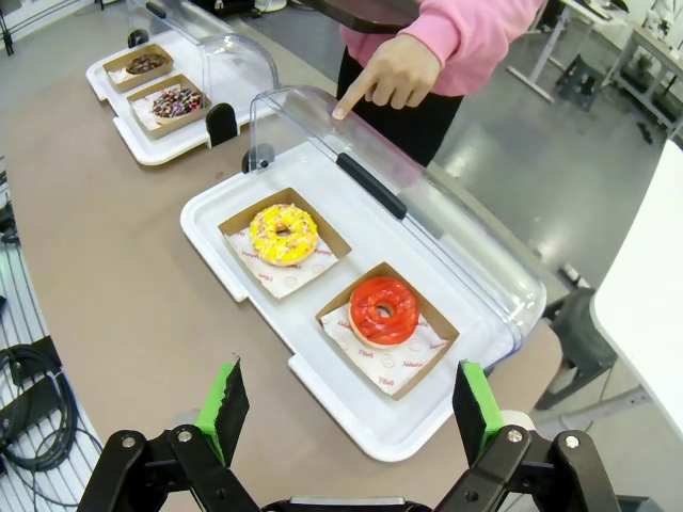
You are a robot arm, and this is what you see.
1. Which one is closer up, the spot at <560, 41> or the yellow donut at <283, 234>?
The yellow donut at <283, 234>
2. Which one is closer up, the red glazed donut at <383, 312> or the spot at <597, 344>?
The red glazed donut at <383, 312>
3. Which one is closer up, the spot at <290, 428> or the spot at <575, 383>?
The spot at <290, 428>
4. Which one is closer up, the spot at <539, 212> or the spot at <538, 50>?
The spot at <539, 212>
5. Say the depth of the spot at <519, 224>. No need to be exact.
~1.9 m
